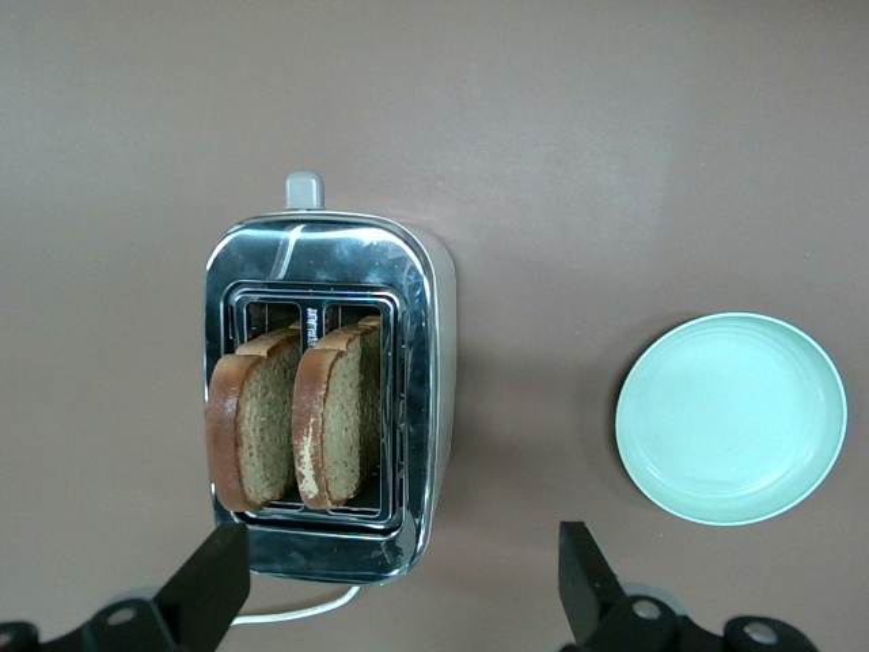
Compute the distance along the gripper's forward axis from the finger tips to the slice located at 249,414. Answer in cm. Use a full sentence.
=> The slice located at 249,414 lies ahead of the gripper tips, along the gripper axis, by 14.3 cm.
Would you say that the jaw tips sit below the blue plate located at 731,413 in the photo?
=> Yes.
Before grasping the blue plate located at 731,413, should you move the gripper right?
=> Yes
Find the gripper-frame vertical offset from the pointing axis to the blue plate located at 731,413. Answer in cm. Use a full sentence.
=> For the arm to point straight at the blue plate located at 731,413, its up/down shift in the gripper's own frame is 4.1 cm down.
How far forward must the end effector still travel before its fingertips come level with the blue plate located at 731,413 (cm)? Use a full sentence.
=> The along-axis distance from the fingertips to the blue plate located at 731,413 works out to 31.8 cm.
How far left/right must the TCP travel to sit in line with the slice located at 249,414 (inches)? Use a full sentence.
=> Measured sideways from the fingers, the position of the slice located at 249,414 is 4.0 in left.
